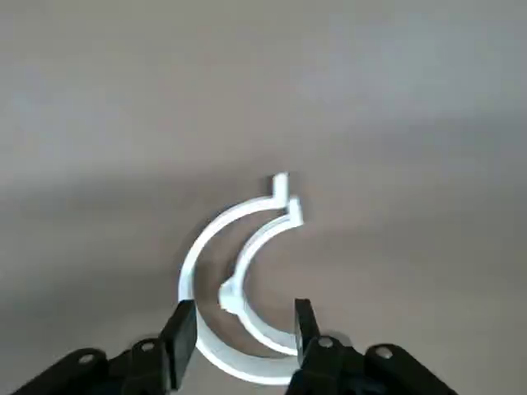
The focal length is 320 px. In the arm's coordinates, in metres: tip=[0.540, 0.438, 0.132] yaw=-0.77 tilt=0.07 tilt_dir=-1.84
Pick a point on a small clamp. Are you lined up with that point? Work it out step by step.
Small clamp: at (256, 239)
Going straight down, the gripper lands at: (250, 241)
Offset right in the image ≈ 0.005 m
Offset up in the image ≈ 0.001 m
Image right, in the arm's axes = (cos(yaw), sin(yaw)) = (cos(-0.77), sin(-0.77)) = (0.718, -0.696)
Image up, in the arm's axes = (-sin(yaw), cos(yaw)) = (0.696, 0.718)
Move = offset right · image right + offset up · image up = 0.005 · (0.718, -0.696) + 0.001 · (0.696, 0.718) = (0.004, -0.003) m
New position = tip + move = (0.540, 0.438) + (0.004, -0.003) = (0.544, 0.435) m
Distance to move = √(0.004² + (-0.003)²) = 0.005 m
Lined up (within 0.02 m)? 0.005 < 0.02, so yes
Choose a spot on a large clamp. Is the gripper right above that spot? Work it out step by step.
Large clamp: at (193, 254)
Going straight down, the gripper lands at: (250, 241)
Offset right in the image ≈ -0.048 m
Offset up in the image ≈ -0.010 m
Image right, in the arm's axes = (cos(yaw), sin(yaw)) = (cos(-0.77), sin(-0.77)) = (0.718, -0.696)
Image up, in the arm's axes = (-sin(yaw), cos(yaw)) = (0.696, 0.718)
Move = offset right · image right + offset up · image up = -0.048 · (0.718, -0.696) + (-0.010) · (0.696, 0.718) = (-0.041, 0.026) m
New position = tip + move = (0.540, 0.438) + (-0.041, 0.026) = (0.499, 0.464) m
Distance to move = √((-0.041)² + 0.026²) = 0.049 m
Lined up (within 0.02 m)? 0.049 ≥ 0.02, so no
